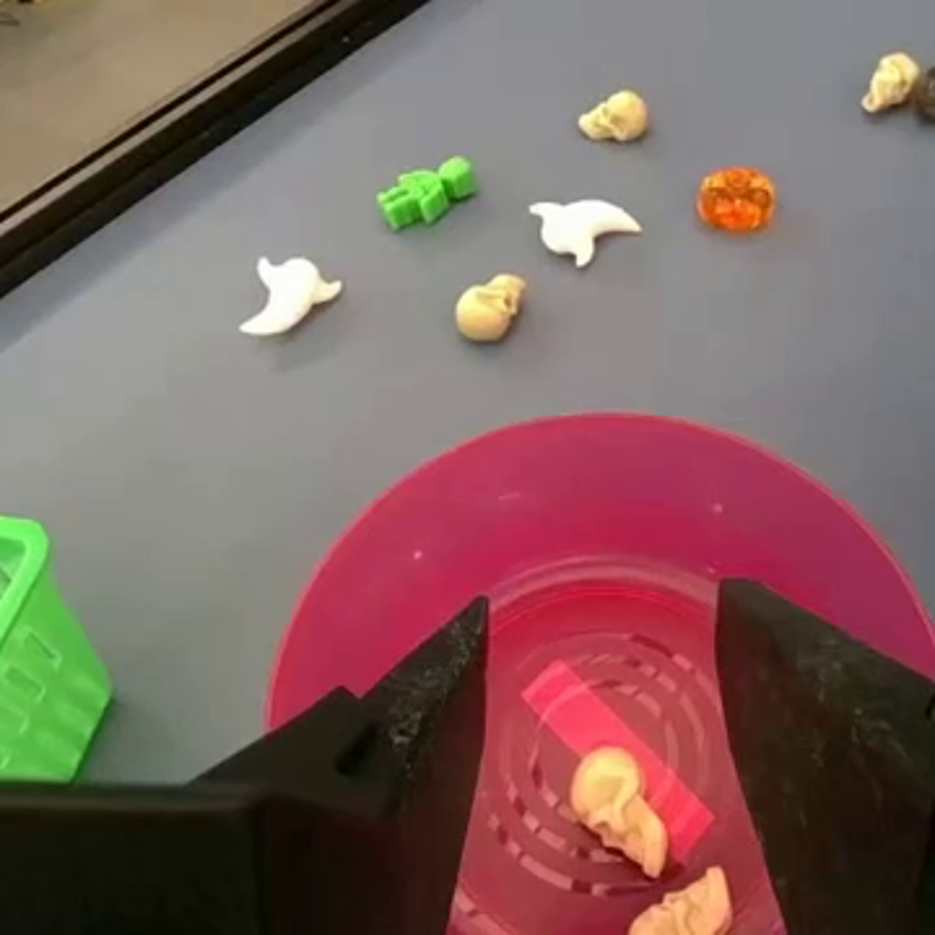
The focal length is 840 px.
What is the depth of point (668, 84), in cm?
32.2
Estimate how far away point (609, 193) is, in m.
0.291
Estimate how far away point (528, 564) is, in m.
0.201
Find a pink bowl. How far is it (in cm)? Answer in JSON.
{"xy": [583, 518], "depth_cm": 19.3}
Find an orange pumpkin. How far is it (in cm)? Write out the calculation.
Position in the image: (738, 190)
Endpoints: (699, 199), (777, 199)
Apparent span = 777 - 699 = 78 px
Actual span ≈ 2.4 cm
Depth = focal length × actual span / apparent span = 840 × 2.4 / 78 = 25.8 cm
